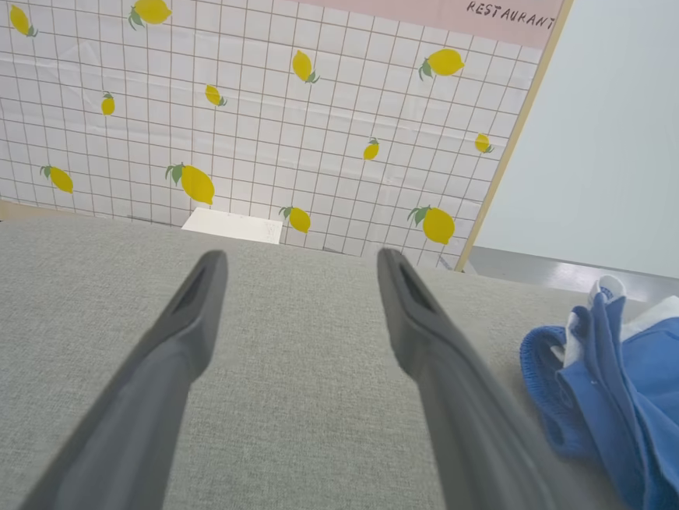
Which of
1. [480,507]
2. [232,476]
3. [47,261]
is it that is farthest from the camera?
[47,261]

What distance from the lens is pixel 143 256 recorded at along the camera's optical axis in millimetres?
342

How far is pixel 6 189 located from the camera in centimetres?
84.1

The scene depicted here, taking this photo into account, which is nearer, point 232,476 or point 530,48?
point 232,476

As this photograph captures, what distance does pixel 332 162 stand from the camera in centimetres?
86.0

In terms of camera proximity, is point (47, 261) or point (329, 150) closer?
point (47, 261)

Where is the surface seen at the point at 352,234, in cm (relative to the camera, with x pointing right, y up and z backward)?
(2.8, 5.4, -96.0)

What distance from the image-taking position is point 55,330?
24.5 cm

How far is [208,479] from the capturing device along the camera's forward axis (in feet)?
0.628

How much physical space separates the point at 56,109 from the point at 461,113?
35.03 inches

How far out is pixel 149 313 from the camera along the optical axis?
0.277m

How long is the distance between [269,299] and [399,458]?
156 mm

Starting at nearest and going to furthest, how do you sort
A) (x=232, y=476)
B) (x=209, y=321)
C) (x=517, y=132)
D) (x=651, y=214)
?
(x=209, y=321), (x=232, y=476), (x=517, y=132), (x=651, y=214)

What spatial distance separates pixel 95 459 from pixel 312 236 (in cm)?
90.7

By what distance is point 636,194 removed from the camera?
112.7cm

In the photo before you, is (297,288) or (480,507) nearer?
(480,507)

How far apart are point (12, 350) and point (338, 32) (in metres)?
0.739

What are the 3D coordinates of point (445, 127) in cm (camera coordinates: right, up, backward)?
(22.4, 27.4, -83.5)

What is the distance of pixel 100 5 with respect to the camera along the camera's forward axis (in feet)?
2.150

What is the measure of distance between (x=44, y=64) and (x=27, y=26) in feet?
0.246

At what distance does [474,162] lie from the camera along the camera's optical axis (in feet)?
2.884

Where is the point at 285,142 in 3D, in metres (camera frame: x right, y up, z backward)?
(-0.122, 0.253, -0.828)

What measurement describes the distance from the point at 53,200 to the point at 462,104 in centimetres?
99.5
